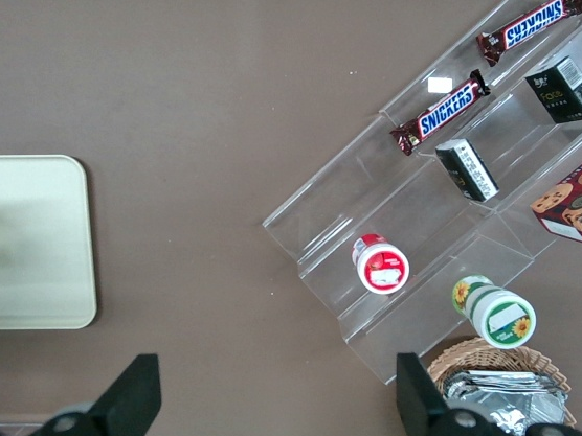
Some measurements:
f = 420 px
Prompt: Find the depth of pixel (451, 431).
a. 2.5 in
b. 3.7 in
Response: b

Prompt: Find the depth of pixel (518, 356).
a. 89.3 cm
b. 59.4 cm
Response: b

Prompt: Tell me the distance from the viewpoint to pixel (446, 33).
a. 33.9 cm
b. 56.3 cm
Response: b

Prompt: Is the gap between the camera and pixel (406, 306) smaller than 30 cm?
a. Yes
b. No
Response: b

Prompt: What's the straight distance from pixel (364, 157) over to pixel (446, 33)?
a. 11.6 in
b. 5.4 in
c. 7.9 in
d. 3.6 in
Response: c

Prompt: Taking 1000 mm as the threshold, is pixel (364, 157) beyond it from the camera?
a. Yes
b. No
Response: b

